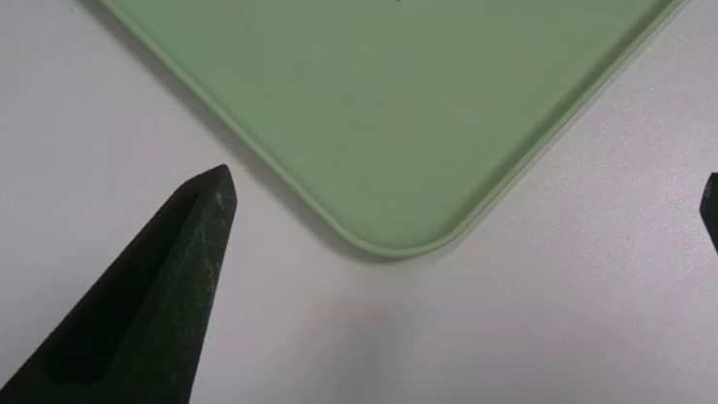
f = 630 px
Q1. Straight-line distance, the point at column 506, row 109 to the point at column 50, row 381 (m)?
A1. About 0.212 m

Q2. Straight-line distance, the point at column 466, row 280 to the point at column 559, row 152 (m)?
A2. About 0.065 m

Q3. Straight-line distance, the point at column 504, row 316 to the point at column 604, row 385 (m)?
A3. About 0.047 m

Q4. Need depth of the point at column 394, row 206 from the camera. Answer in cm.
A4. About 25.2 cm

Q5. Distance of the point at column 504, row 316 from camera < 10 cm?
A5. No

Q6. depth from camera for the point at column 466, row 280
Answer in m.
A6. About 0.247 m

